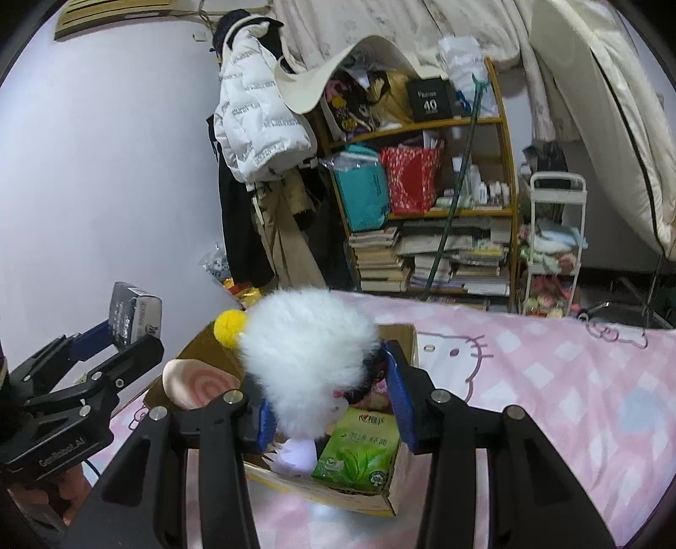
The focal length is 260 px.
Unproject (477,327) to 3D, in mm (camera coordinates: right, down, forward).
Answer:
(204, 68, 335)

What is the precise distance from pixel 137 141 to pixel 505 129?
4.744ft

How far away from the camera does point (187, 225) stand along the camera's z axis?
1.07 metres

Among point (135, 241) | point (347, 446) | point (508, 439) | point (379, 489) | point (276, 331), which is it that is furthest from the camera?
point (135, 241)

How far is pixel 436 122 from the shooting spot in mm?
712

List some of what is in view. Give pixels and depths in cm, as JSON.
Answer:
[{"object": "pink swirl cushion", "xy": [198, 382], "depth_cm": 21.2}, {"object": "fluffy white plush toy", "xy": [310, 361], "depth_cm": 8.3}, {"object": "pink Hello Kitty bedspread", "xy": [549, 380], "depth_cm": 21.4}, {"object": "green tissue pack", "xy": [358, 449], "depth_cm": 15.7}]

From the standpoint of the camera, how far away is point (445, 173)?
2.922ft

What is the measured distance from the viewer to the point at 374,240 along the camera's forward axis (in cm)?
102.2

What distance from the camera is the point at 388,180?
2.978 feet

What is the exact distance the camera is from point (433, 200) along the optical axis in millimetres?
896

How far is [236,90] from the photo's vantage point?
0.68 m

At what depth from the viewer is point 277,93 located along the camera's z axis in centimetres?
71.0

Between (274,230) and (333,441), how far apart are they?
3.308ft

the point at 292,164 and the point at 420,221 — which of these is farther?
the point at 420,221

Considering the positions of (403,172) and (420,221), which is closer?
(403,172)

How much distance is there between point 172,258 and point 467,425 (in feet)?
4.11

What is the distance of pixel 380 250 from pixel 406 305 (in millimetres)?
626

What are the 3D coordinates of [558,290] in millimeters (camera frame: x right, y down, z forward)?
(923, 43, 791)
